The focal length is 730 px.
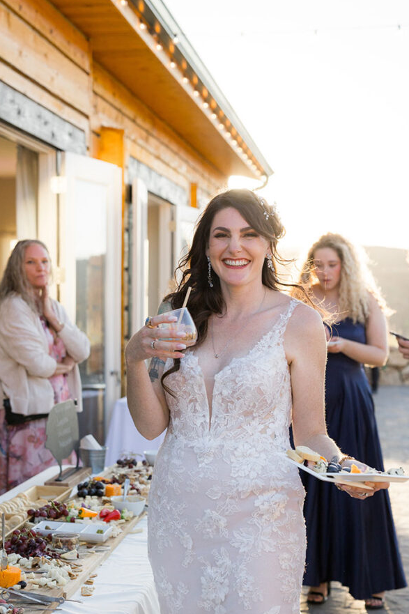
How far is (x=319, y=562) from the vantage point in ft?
13.1

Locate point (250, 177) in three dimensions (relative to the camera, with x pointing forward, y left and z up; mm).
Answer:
(11607, -725, 2043)

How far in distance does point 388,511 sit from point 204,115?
4.81m

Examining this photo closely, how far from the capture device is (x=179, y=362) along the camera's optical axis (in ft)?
7.29

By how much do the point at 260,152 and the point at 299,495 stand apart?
8.29 metres

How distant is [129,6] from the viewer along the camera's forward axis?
505 cm

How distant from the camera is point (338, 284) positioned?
14.1ft

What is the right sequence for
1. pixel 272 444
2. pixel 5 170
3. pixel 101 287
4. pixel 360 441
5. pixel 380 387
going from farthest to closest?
1. pixel 380 387
2. pixel 5 170
3. pixel 101 287
4. pixel 360 441
5. pixel 272 444

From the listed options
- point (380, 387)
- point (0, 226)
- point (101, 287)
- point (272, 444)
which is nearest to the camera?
point (272, 444)

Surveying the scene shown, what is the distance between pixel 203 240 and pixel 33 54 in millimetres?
3018

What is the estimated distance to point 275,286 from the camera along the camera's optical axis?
2.46 m

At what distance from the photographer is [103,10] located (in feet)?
16.6

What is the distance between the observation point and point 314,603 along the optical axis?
407 cm

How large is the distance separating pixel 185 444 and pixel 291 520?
0.37 m

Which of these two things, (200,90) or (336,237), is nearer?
(336,237)

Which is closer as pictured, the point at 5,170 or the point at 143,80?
the point at 143,80

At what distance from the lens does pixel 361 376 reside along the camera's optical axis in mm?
4243

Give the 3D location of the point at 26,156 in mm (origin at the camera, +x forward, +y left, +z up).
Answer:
(5648, 1371, 1156)

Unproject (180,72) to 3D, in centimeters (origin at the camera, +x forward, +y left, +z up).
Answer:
(631, 20, 200)

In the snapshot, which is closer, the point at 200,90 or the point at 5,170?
the point at 200,90

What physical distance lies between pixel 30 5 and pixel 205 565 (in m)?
3.92

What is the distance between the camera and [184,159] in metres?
9.02

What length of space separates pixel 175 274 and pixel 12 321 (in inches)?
83.7
